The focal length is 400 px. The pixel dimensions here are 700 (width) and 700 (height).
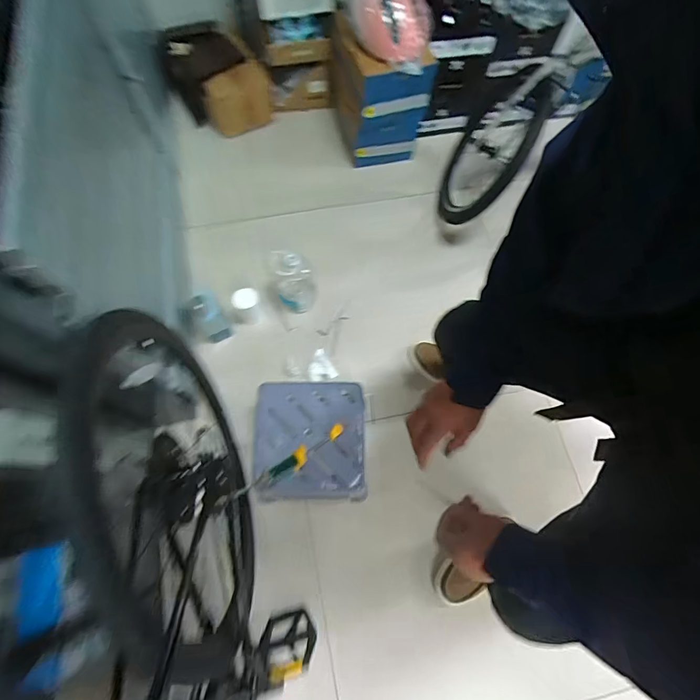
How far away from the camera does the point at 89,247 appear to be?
3.367ft

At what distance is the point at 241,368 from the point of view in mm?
1220

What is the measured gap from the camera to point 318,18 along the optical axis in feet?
4.228

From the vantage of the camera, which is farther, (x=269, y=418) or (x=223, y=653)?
(x=269, y=418)

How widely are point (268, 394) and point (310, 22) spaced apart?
3.975ft

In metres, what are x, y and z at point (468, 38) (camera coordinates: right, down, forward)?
(0.350, -0.923, 1.194)

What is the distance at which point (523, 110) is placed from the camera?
1.089 meters

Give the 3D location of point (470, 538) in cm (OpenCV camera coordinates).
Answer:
(15.6, 24.4, 52.1)

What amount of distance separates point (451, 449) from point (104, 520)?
69.9 centimetres

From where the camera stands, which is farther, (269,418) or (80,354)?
(269,418)

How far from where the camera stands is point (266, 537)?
1.066m

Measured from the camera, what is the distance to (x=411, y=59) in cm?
117.4

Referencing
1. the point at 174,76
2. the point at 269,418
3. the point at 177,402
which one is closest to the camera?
the point at 269,418

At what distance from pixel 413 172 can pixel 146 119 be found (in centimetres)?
87.8

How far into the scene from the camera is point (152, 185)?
3.761 feet

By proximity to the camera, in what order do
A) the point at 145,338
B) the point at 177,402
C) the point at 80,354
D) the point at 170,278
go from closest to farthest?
1. the point at 80,354
2. the point at 145,338
3. the point at 177,402
4. the point at 170,278

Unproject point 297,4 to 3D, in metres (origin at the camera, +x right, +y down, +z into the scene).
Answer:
(-0.159, -1.044, 1.220)

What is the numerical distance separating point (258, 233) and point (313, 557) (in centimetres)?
98.7

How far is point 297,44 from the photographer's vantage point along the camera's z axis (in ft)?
4.422

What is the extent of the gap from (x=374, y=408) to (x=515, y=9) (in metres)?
1.218

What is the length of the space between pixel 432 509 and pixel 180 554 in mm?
679

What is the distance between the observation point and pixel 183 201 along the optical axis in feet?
4.104

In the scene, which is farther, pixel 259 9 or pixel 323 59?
pixel 323 59
